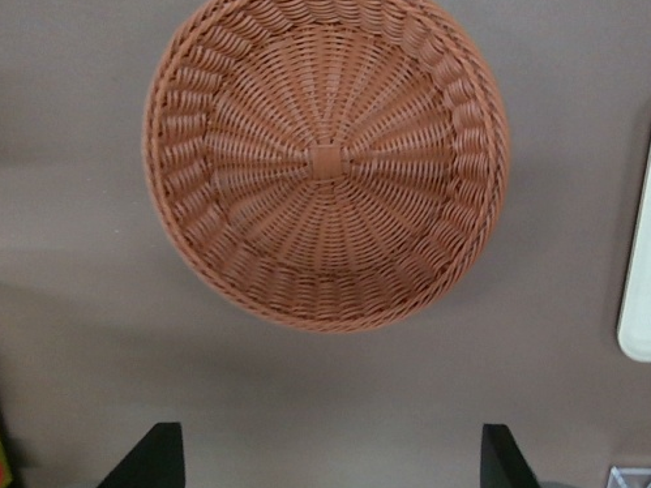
| sideways offset of the round reddish-brown wicker basket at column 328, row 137 from fingertips | left 0.026 m |
| Vertical gripper aim correction toward the round reddish-brown wicker basket (wrist cam) | up |
| measured depth of the round reddish-brown wicker basket | 0.436 m |
